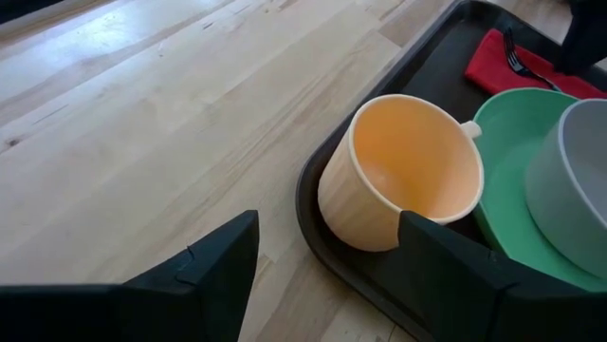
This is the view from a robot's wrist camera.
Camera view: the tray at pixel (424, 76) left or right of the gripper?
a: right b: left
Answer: a
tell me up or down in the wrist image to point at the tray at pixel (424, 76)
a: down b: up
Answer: b
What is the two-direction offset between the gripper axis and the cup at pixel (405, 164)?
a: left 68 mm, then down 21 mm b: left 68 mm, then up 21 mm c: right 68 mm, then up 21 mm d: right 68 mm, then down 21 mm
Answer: d
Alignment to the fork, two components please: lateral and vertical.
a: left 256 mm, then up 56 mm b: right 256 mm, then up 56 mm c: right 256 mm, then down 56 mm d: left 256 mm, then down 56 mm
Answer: b
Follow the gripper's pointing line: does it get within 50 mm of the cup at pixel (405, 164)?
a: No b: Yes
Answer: a
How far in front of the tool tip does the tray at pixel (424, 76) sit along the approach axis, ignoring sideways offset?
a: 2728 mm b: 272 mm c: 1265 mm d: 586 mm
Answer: b
